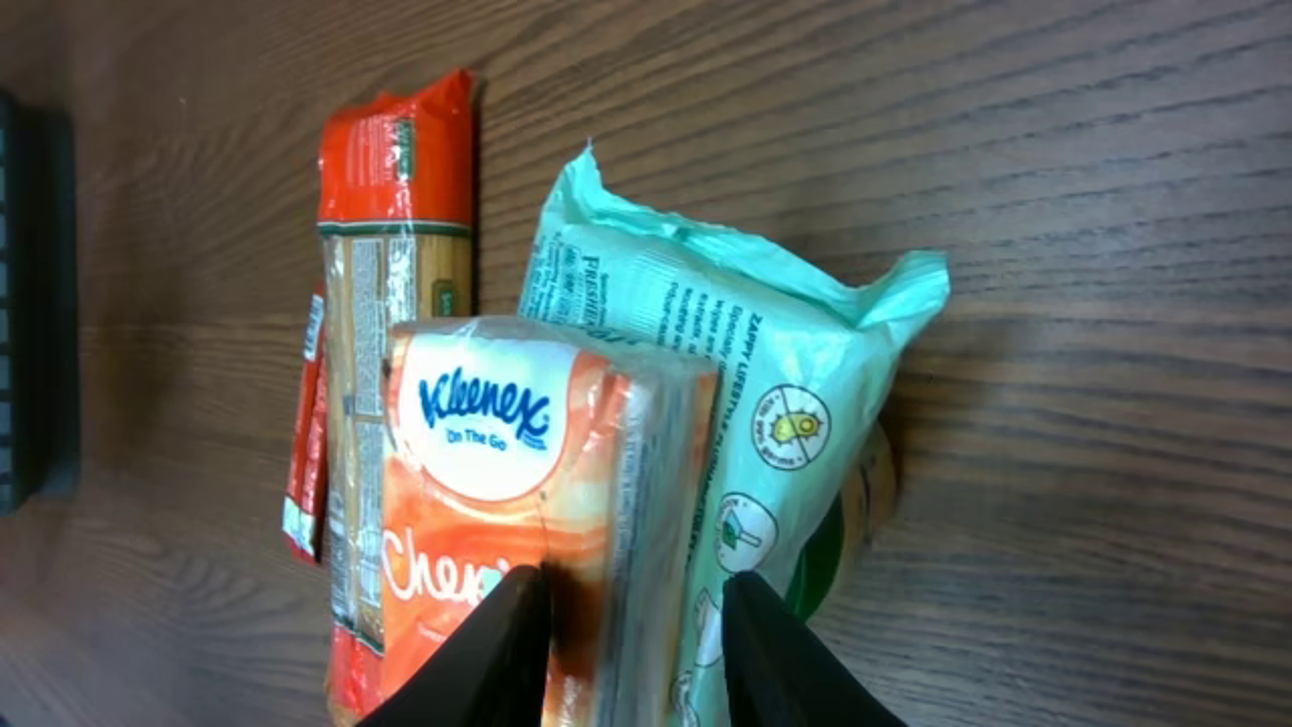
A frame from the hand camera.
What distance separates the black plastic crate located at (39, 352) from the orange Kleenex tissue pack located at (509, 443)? 63.6 centimeters
